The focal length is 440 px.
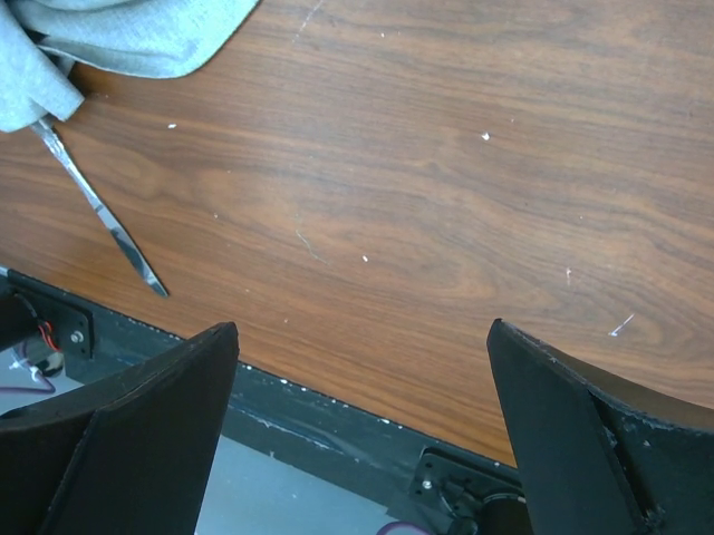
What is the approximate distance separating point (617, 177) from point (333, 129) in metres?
0.214

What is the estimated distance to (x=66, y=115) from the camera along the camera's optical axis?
382 mm

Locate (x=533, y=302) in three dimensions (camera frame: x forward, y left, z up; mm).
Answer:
(355, -136, -23)

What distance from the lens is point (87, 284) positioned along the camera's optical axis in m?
0.504

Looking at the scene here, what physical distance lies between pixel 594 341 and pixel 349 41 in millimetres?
302

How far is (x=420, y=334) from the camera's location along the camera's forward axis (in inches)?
15.65

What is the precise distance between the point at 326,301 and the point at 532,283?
183 mm

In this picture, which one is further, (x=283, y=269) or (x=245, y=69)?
(x=283, y=269)

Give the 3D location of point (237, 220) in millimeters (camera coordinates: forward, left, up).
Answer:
(411, 121, 51)

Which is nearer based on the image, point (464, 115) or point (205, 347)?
point (205, 347)

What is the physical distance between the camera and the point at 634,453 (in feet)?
0.224

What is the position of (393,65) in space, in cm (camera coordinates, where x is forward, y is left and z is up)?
(32.1, -2.0, 15.4)

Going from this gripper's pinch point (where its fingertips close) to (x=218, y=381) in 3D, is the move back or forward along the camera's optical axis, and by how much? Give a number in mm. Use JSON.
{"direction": "back", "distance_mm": 21}

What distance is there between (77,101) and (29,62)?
0.042 meters

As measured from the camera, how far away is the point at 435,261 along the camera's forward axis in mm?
367

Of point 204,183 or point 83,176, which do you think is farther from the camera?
point 83,176

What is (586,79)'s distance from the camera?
288 millimetres

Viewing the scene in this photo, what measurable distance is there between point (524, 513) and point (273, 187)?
37.2cm

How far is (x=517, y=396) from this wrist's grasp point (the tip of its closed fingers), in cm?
5.4

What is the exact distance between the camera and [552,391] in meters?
0.097

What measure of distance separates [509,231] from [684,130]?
127 millimetres

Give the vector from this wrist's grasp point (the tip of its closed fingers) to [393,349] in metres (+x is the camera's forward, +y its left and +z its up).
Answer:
(0.262, -0.027, -0.052)

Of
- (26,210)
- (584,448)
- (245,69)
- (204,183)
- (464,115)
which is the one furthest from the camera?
(26,210)

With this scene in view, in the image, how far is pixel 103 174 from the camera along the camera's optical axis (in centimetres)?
43.9

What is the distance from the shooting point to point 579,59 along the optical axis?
0.937 ft

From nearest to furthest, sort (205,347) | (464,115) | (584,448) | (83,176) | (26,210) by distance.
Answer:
(584,448) → (205,347) → (464,115) → (83,176) → (26,210)

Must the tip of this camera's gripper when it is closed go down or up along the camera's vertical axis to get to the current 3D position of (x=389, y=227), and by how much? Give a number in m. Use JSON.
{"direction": "up", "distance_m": 0.057}
